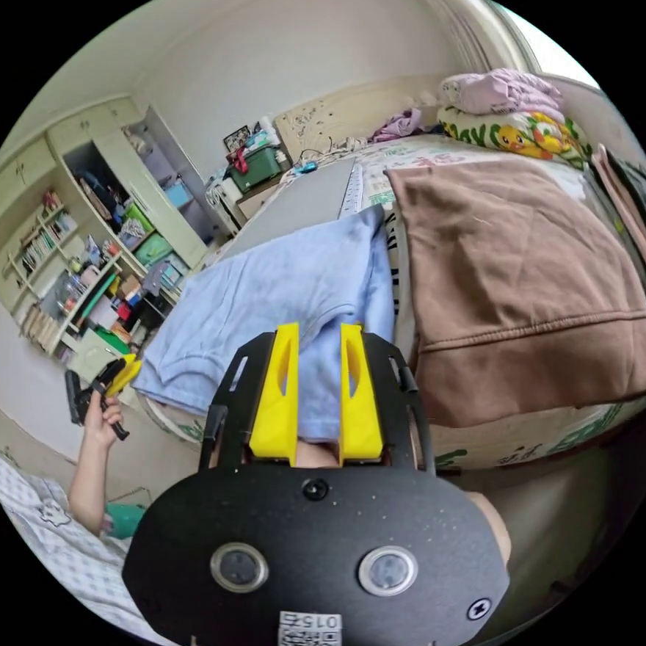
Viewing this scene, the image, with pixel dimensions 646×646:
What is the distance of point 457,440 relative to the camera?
0.786ft

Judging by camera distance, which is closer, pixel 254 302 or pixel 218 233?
pixel 254 302

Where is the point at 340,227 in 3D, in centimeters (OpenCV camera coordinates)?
(4.7, -25.0, 51.4)

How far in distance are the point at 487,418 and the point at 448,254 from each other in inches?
9.60

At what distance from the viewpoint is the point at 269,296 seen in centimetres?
43.4

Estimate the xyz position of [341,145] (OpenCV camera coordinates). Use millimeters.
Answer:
(255, -2227, 2055)

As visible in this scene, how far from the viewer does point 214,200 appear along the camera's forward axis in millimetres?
2586

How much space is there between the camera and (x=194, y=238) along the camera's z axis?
3.236 meters

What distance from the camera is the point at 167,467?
3.799ft

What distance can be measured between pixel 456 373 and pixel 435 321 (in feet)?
0.224

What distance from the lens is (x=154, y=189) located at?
2357mm

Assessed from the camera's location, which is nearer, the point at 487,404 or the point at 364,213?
the point at 487,404

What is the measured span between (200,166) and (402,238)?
13.496 ft

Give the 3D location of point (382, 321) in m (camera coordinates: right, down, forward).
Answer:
(0.091, -0.003, 0.307)

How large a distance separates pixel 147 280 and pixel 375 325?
283.6 centimetres

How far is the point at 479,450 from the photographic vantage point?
9.50 inches

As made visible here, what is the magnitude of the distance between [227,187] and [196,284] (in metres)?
2.817

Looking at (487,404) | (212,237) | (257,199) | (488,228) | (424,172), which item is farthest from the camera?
(212,237)

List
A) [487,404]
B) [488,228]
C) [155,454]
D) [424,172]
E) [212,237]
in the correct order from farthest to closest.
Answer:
[212,237]
[155,454]
[424,172]
[488,228]
[487,404]

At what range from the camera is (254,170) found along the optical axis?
2.491 m

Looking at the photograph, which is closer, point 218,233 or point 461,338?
point 461,338

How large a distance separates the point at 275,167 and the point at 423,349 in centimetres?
336.0

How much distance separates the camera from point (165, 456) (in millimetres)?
1233
